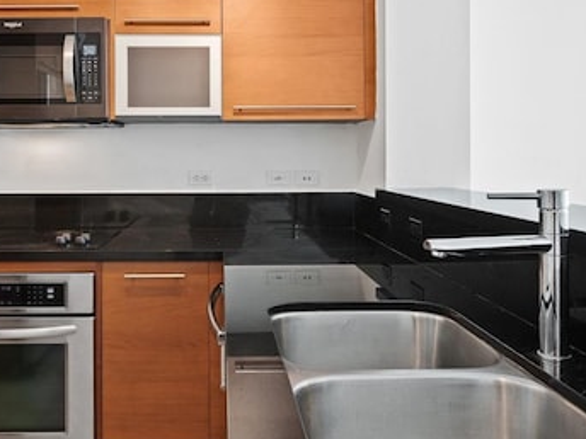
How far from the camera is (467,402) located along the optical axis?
108 cm

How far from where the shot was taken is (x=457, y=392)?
107cm

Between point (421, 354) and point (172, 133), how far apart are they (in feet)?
5.81

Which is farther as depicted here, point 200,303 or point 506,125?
point 506,125

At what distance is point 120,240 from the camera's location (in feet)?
8.23

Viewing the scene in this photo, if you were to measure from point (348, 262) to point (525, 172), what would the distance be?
1.36 metres

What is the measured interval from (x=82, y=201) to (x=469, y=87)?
1756 mm

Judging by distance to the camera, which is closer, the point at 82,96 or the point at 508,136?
the point at 82,96

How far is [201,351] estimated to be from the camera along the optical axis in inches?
92.5

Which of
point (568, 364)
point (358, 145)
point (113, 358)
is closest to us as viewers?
point (568, 364)

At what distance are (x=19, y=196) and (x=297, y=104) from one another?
1.36 m

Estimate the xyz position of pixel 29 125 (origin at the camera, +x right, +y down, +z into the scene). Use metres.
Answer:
(-1.14, -0.41, 2.59)

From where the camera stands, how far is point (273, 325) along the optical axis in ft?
4.49

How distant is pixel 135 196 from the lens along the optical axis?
2875 mm

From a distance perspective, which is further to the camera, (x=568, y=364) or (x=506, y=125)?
(x=506, y=125)

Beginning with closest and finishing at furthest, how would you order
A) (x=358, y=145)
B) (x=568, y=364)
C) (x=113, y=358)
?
(x=568, y=364)
(x=113, y=358)
(x=358, y=145)

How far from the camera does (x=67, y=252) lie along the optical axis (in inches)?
88.0

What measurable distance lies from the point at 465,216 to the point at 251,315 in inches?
25.2

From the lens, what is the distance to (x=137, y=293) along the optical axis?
230cm

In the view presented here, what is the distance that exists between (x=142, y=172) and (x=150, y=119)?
333 millimetres

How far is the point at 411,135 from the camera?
256 centimetres

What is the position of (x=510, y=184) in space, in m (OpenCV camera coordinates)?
(0.98, -0.17, 3.01)

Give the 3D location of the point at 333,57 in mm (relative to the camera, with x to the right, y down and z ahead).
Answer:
(166, -687, 2634)
